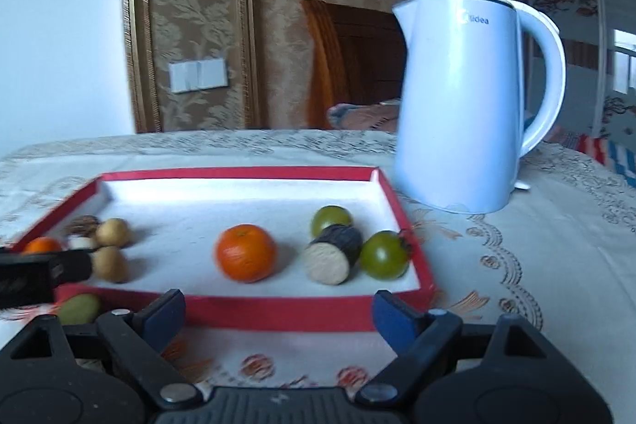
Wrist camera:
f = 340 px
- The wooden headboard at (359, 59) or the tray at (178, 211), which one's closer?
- The tray, I think.
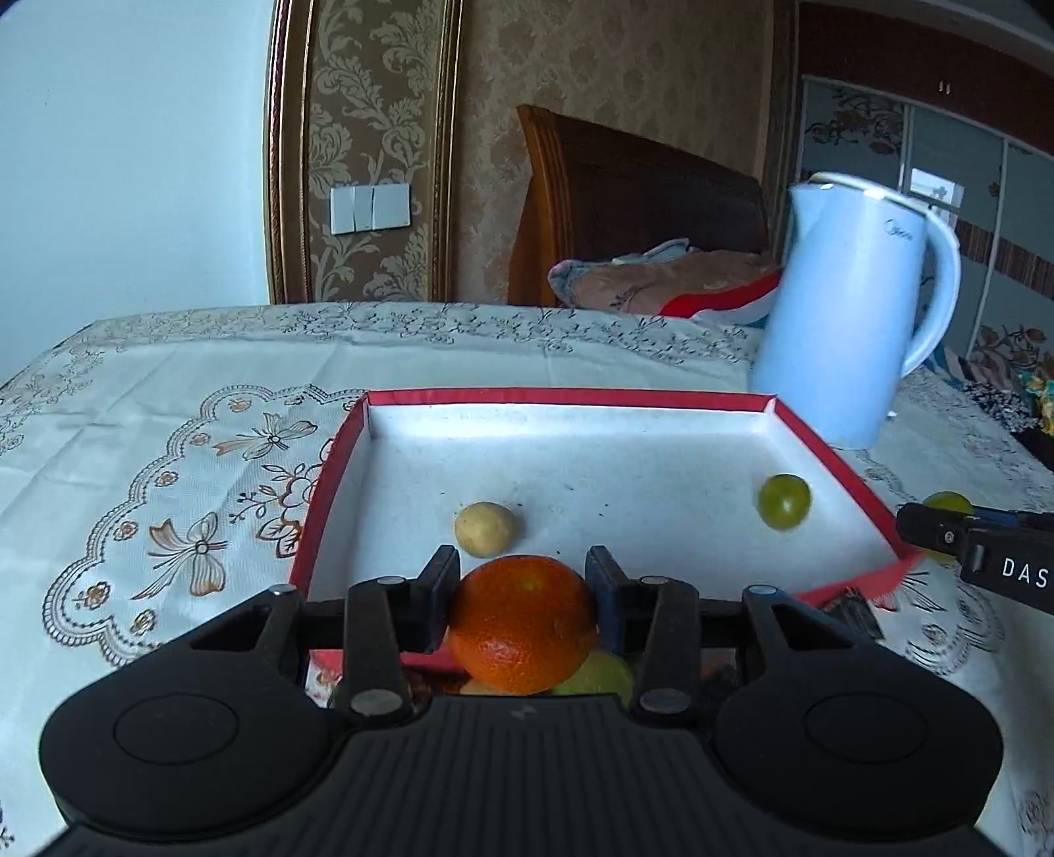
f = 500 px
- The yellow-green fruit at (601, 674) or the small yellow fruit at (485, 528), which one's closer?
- The yellow-green fruit, I think.
